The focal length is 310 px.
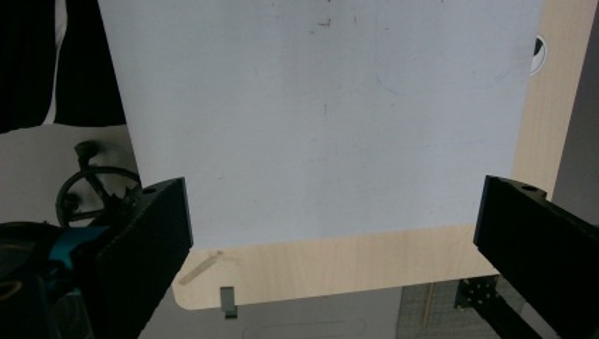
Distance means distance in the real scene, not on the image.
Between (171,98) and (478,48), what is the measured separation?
1.246ft

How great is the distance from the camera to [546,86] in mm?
426

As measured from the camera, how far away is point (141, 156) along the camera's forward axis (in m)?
0.38

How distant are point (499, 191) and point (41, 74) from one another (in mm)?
527

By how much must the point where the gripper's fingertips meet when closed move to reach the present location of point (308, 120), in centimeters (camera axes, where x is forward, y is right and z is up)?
(27.5, 0.3, 6.7)

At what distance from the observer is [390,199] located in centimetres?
43.5

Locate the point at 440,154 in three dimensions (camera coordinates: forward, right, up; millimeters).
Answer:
(421, 194, 20)

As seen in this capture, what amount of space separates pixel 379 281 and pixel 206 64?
41.5 cm

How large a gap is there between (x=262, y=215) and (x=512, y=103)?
0.37 metres

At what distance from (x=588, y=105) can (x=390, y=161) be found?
4.001 ft

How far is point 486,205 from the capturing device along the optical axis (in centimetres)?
9.6

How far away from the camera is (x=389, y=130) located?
40.2 centimetres

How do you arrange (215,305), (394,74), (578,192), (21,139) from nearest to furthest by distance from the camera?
1. (394,74)
2. (215,305)
3. (21,139)
4. (578,192)

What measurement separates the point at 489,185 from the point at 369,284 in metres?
0.45

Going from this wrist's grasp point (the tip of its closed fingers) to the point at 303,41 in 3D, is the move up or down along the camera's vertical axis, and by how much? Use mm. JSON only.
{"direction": "up", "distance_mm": 154}

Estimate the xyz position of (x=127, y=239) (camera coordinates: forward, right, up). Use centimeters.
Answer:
(6.8, -3.8, -1.6)

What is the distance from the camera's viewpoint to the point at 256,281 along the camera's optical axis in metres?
0.48

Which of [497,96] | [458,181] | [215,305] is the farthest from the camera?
[215,305]

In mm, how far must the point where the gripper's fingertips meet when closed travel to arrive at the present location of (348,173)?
308

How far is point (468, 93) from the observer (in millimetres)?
398

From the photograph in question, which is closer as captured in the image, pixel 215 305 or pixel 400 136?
pixel 400 136

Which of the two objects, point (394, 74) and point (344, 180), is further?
point (344, 180)

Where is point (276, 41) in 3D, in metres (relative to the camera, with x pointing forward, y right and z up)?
(0.352, -0.026, 0.147)

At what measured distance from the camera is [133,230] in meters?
0.07

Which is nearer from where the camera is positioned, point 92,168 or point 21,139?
point 92,168

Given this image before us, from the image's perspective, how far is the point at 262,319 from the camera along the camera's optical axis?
4.280 feet

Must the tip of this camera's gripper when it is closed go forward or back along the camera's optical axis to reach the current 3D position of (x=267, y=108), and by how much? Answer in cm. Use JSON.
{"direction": "forward", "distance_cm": 26.4}
